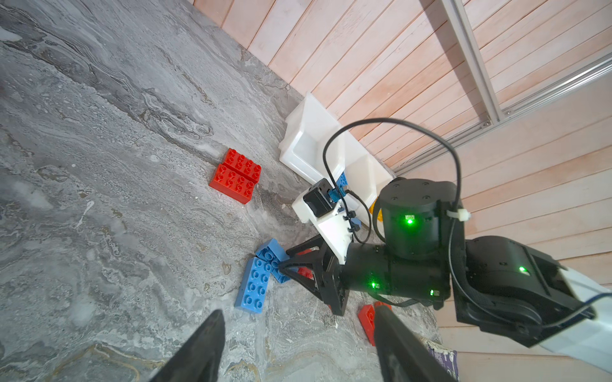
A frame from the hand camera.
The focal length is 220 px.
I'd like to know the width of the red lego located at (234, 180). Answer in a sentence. A grasp on the red lego located at (234, 180) requires a jaw opening of about 6.2 cm.
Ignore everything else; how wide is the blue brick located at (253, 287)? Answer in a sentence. From the image, the width of the blue brick located at (253, 287) is estimated at 3.6 cm.
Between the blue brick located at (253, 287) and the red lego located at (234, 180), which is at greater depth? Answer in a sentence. Comparing the blue brick located at (253, 287) with the red lego located at (234, 180), the object at greater depth is the red lego.
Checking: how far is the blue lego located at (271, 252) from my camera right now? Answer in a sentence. The blue lego located at (271, 252) lies at roughly 32.5 cm from the camera.
